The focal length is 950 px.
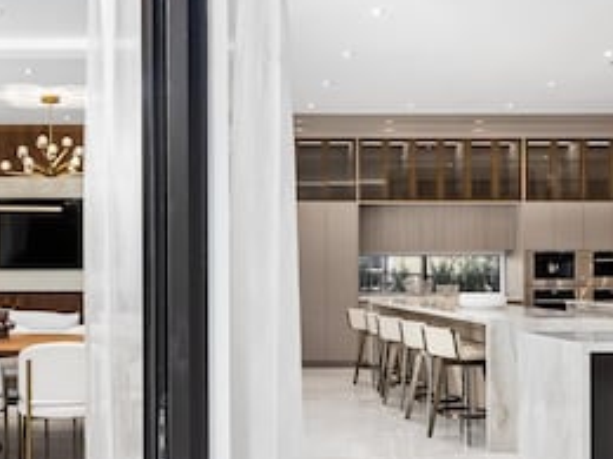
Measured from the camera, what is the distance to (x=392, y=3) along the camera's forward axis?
6493mm

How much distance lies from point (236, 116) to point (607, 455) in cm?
231

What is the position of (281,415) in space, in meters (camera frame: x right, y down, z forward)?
(-0.09, 0.65, 3.30)

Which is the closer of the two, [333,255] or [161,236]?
[161,236]

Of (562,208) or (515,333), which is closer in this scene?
(515,333)

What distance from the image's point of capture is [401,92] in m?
9.64

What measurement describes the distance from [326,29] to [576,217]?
4987 millimetres

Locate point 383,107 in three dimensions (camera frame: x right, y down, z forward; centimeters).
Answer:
(78, -129, 1040)

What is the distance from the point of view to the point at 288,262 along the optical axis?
341 cm

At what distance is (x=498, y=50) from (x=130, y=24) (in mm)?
4610

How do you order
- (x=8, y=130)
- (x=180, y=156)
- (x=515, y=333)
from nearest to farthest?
(x=180, y=156), (x=515, y=333), (x=8, y=130)

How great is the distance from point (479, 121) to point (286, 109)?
7.82 meters

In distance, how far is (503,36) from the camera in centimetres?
750

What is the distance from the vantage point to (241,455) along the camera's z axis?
332 cm

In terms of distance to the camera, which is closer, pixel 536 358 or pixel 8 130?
pixel 536 358

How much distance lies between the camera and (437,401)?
20.6ft

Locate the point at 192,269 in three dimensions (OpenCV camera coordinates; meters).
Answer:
(-0.26, 0.09, 2.11)

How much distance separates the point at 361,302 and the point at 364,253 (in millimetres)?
741

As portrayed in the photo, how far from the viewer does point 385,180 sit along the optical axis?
10873 millimetres

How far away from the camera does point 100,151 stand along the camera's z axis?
399cm

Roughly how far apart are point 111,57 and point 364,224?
7095mm

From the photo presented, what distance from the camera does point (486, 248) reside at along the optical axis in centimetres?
1109

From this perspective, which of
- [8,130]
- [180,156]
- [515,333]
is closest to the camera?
[180,156]
